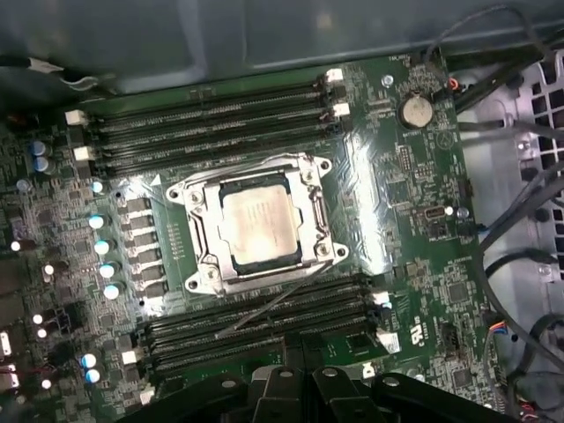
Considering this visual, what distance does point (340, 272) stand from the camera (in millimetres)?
222

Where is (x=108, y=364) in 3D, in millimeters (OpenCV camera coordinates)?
(-101, 88, 205)

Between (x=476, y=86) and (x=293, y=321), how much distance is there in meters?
0.203

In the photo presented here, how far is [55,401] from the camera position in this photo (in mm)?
202

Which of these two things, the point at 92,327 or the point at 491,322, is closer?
the point at 92,327

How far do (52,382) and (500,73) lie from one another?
0.345 metres

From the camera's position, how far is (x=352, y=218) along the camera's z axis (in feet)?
0.731

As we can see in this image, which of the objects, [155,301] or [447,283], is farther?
[447,283]

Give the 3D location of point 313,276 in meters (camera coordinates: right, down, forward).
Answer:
(0.021, 0.038, 0.219)

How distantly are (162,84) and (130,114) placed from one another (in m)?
0.026

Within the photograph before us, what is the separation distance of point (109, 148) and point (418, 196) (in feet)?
0.633

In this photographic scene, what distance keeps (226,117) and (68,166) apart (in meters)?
0.096

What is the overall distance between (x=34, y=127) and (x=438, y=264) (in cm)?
26.2

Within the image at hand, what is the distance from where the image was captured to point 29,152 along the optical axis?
199 millimetres

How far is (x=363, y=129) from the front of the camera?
223 mm

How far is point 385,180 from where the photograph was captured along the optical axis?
225 mm

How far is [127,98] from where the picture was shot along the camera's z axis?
204 mm

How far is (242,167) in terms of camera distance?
210 millimetres

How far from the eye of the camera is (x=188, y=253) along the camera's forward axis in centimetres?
21.0

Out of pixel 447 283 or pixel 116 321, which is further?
pixel 447 283

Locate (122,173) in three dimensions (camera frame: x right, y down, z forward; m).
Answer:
(-0.093, -0.025, 0.204)
